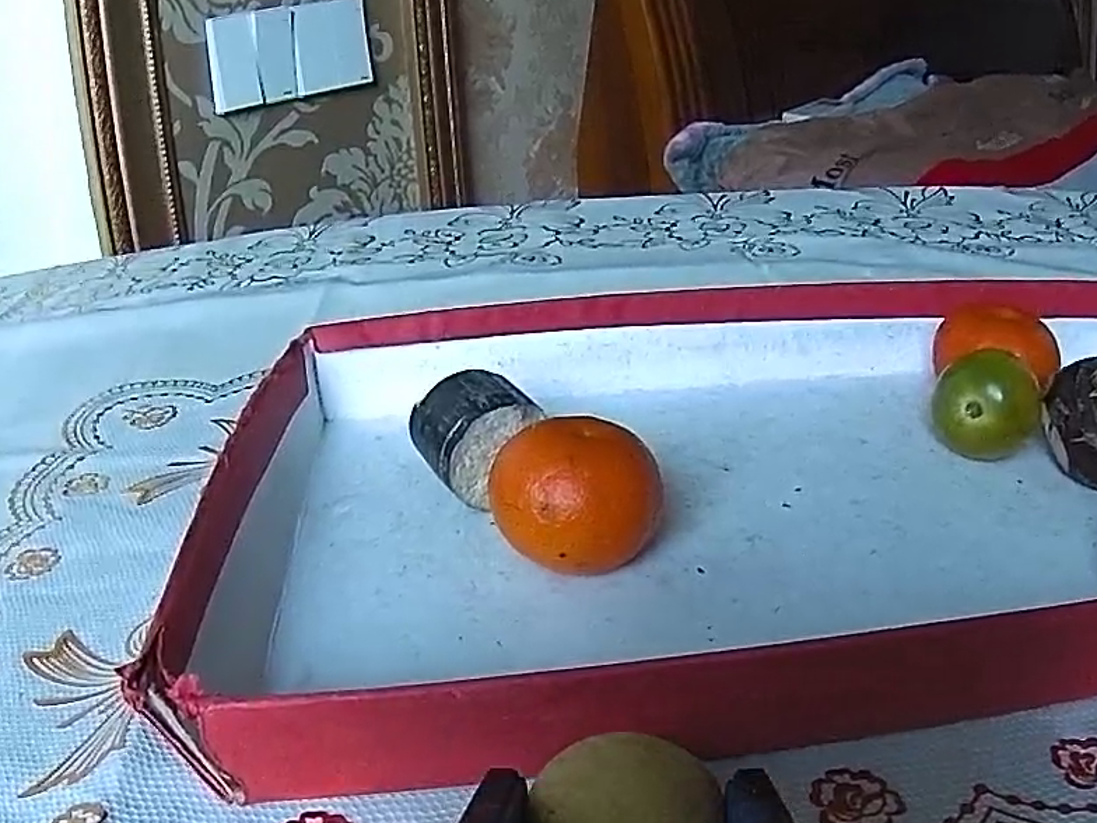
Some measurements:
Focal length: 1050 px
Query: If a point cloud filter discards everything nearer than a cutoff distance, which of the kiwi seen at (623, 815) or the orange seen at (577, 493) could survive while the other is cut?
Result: the orange
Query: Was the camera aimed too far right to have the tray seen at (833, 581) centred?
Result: no
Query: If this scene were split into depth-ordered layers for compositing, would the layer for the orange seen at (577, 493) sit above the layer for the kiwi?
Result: no
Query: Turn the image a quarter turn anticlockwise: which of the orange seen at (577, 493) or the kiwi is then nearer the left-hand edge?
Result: the orange
